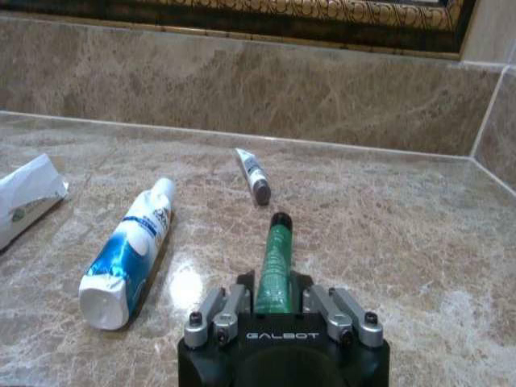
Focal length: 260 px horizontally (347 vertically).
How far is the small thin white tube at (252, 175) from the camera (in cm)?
32.5
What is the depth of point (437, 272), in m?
0.270
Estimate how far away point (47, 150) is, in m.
0.394
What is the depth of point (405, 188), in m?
0.385
